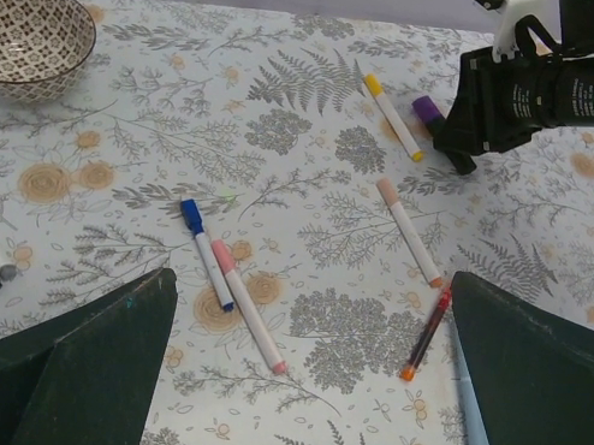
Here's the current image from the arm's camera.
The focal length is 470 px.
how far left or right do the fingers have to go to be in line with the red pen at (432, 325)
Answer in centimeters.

10.4 centimeters right to line up with the red pen at (432, 325).

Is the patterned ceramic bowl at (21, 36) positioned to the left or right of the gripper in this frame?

Left!

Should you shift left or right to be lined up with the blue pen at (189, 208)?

Looks like left.

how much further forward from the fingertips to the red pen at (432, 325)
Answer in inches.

Looks like 4.8 inches.

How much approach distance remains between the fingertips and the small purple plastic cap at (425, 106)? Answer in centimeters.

Roughly 37.6 centimeters.

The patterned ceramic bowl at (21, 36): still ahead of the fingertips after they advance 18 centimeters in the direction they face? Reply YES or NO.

YES

